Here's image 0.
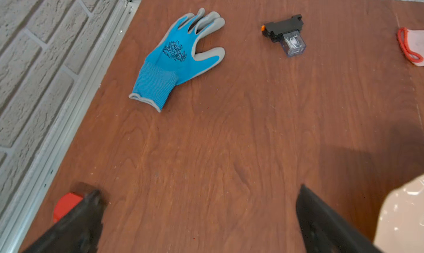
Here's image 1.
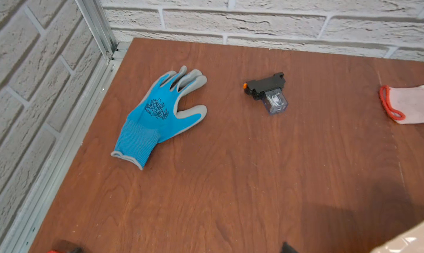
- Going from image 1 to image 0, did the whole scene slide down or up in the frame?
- Up
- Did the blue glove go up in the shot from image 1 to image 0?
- Yes
